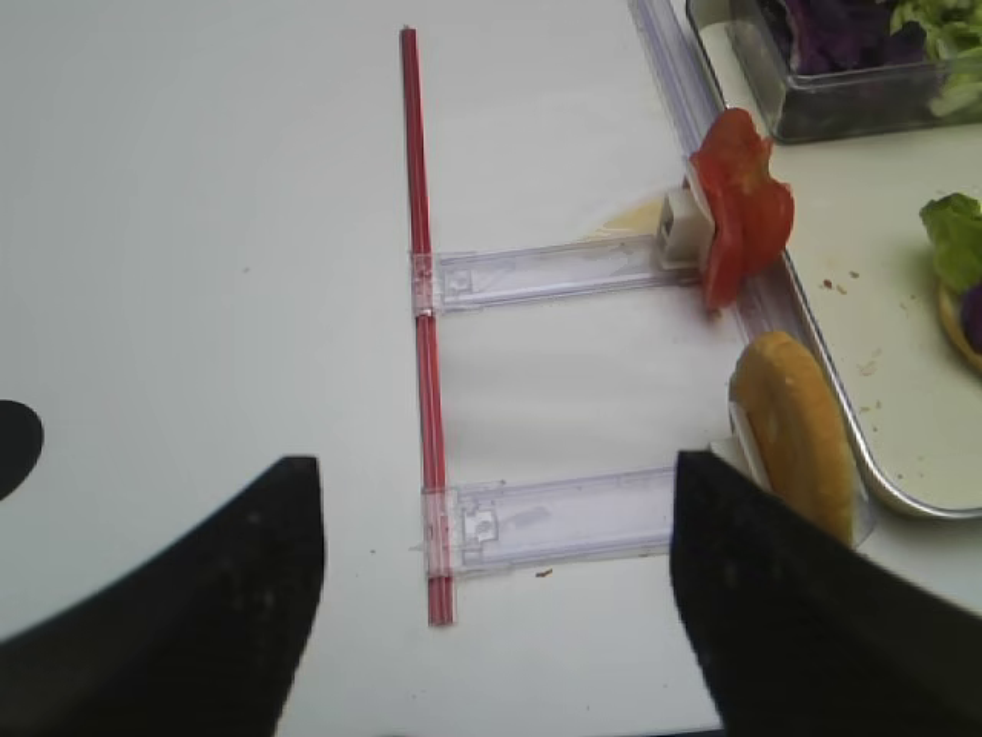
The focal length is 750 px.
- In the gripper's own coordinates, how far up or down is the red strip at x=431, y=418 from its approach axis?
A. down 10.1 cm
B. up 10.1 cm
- A
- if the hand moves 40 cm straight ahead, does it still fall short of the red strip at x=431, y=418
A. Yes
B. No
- B
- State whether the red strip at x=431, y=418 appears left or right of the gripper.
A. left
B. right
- A
